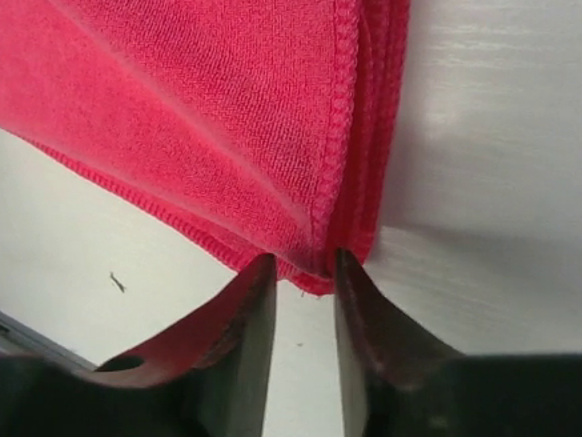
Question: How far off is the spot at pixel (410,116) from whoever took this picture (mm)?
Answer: Depth: 140 millimeters.

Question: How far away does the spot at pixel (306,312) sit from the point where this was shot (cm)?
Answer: Its depth is about 19.3 centimeters.

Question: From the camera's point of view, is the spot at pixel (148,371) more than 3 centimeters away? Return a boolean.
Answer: true

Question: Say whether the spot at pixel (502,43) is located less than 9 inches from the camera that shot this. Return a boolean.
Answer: true

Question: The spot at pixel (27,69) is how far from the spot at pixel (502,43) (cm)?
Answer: Somewhere around 19.2 centimeters.

